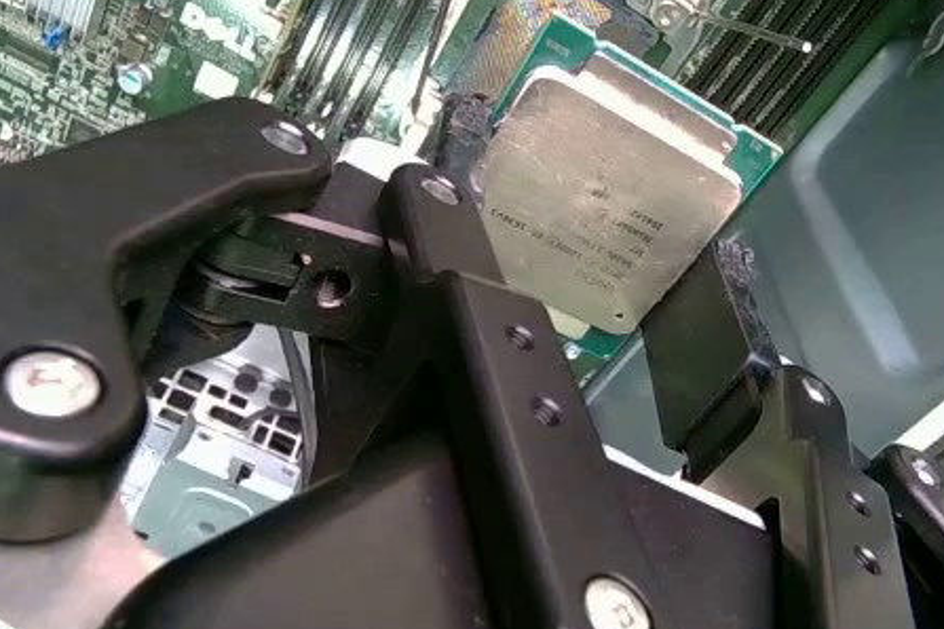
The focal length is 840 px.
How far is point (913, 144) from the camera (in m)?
0.247
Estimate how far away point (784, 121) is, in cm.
28.9
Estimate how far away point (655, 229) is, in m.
0.146
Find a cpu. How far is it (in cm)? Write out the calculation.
Pixel: (617, 199)
Edge pixels: (494, 126), (703, 246)
Apparent size = sqrt((703 - 494)**2 + (246 - 126)**2) = 241 px
Physical size ~ 4.3 cm
Distance from the camera = focal length * physical size / apparent size = 840 * 4.3 / 241 = 15.0 cm
